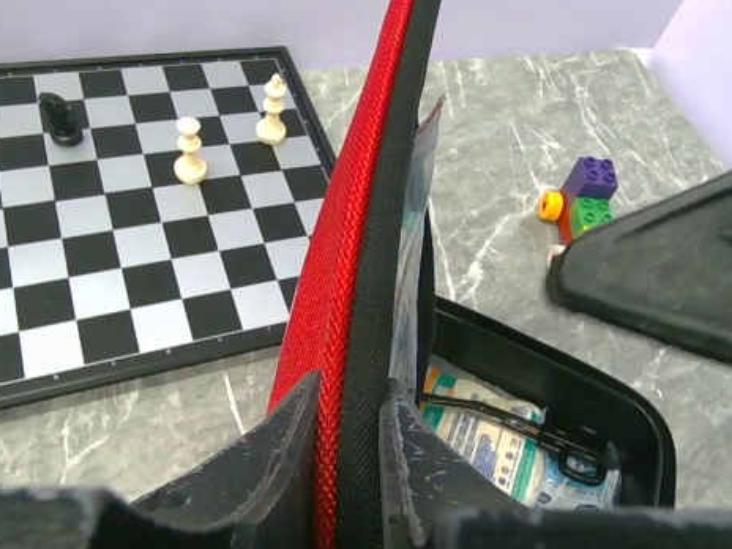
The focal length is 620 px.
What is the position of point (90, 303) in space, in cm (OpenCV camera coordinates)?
(-19.1, 2.1, 43.1)

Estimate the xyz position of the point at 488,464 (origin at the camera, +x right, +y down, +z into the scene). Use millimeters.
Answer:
(80, 125, 397)

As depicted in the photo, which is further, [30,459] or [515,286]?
[515,286]

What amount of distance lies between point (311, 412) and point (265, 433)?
0.050 feet

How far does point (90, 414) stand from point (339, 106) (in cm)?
37.4

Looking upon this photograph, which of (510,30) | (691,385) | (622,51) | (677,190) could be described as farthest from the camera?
(622,51)

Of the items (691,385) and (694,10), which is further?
(694,10)

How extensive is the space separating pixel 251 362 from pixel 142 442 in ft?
0.305

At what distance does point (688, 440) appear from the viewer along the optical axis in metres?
0.487

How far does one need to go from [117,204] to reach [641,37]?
26.52 inches

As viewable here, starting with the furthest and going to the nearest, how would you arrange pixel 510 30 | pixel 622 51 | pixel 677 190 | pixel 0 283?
pixel 622 51 > pixel 510 30 > pixel 677 190 > pixel 0 283

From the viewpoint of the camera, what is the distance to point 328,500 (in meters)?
0.112

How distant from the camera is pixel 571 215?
1.827 ft

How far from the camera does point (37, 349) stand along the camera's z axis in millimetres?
406

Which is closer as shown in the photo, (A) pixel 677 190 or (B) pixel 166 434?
(B) pixel 166 434

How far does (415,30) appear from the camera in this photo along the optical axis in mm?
181

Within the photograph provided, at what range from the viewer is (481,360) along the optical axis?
0.433 meters

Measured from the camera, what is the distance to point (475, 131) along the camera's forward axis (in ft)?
2.126

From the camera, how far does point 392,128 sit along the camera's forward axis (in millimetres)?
159

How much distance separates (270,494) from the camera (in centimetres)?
7.8

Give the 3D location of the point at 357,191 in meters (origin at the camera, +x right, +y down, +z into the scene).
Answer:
(-0.002, -0.019, 0.148)

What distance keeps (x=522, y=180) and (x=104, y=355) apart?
1.372 ft

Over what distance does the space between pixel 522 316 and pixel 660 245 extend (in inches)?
15.69
